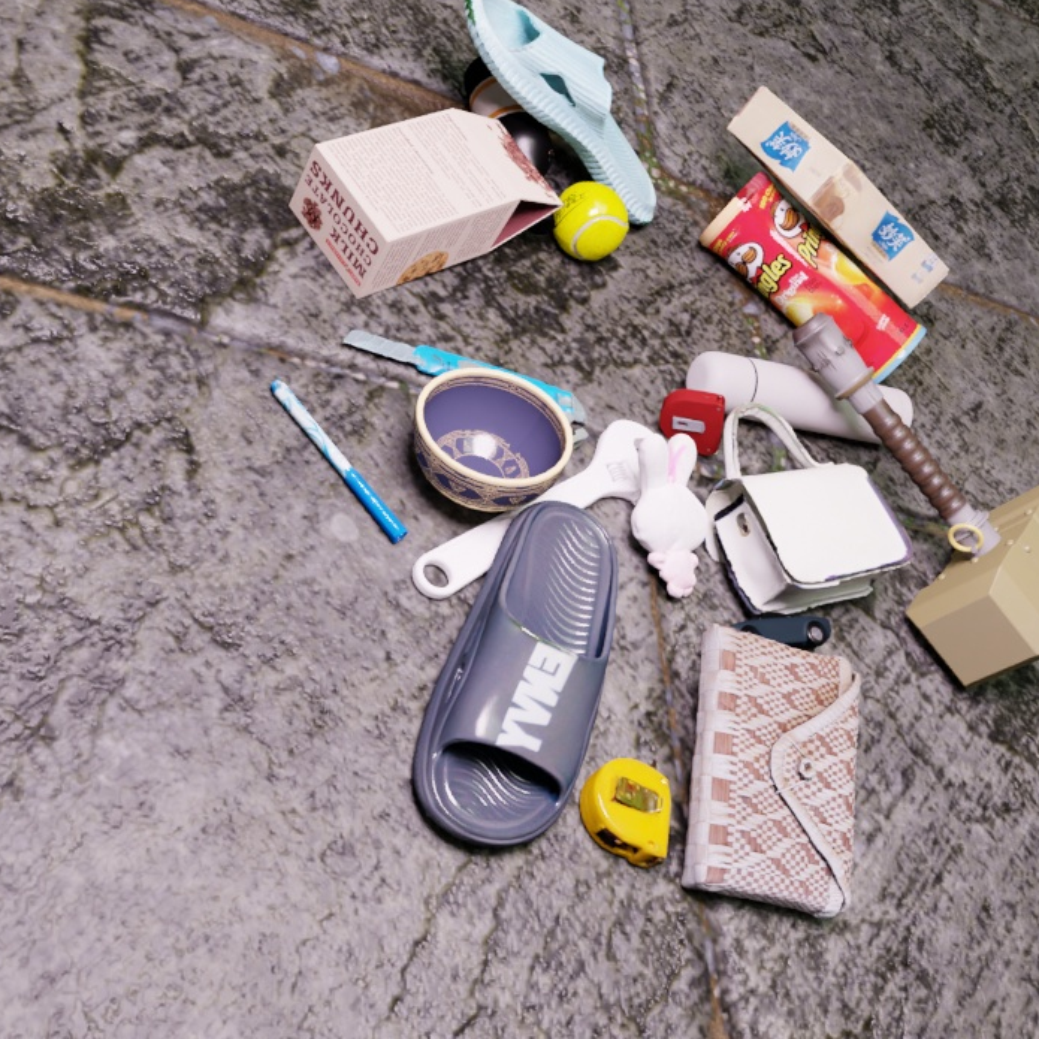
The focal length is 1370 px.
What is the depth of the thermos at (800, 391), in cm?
120.5
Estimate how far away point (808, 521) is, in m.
1.07
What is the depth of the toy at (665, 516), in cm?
104.5
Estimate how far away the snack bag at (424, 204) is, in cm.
108.5
